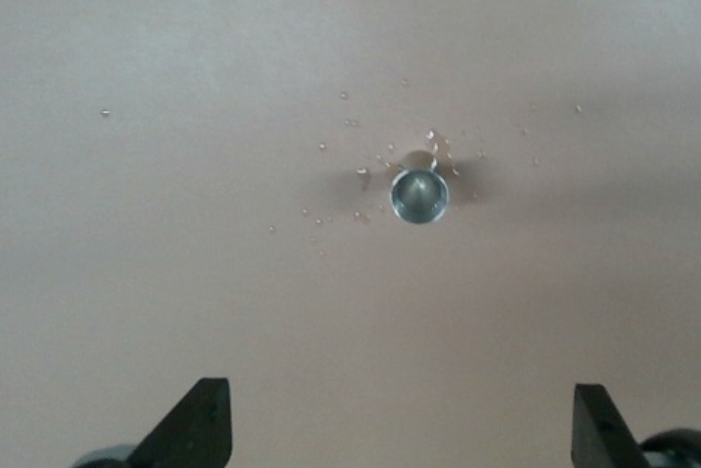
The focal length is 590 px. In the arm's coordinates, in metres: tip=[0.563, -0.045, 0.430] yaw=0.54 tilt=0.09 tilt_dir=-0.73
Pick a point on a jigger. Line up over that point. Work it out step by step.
Jigger: pixel (420, 196)
Going straight down, the gripper lands at: (415, 198)
Error right in the image: about 0.004 m
Error up in the image: about 0.001 m
Image right, in the arm's axes = (cos(yaw), sin(yaw)) = (cos(0.54), sin(0.54)) = (0.858, 0.514)
Image up, in the arm's axes = (-sin(yaw), cos(yaw)) = (-0.514, 0.858)
Move = error right * image right + error up * image up = 0.004 * (0.858, 0.514) + 0.001 * (-0.514, 0.858) = (0.003, 0.003) m
Target = tip + move = (0.563, -0.045) + (0.003, 0.003) = (0.566, -0.042) m
Distance to move = sqrt(0.003^2 + 0.003^2) = 0.004 m
Lined up before moving (within 0.02 m)? 0.004 < 0.02, so yes
